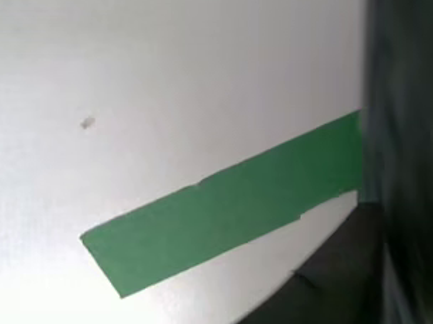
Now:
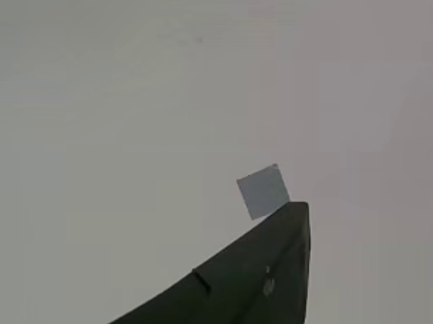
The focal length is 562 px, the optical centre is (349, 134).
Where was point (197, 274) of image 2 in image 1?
on the gripper
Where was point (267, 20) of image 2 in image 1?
out of view
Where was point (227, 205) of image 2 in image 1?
out of view
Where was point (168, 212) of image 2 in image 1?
out of view
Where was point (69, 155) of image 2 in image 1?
out of view
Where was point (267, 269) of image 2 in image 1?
on the gripper
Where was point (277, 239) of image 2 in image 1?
on the gripper
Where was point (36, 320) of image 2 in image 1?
out of view
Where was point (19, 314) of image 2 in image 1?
out of view
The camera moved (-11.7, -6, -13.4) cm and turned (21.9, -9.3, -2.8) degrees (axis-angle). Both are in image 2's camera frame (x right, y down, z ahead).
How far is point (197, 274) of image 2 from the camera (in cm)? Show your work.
Same point in image 1: it moves with the camera, so can't triangulate
Depth ≈ 7.3 cm
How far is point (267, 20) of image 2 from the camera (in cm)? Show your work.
Same point in image 1: out of view, so can't triangulate
Depth ≈ 30.3 cm
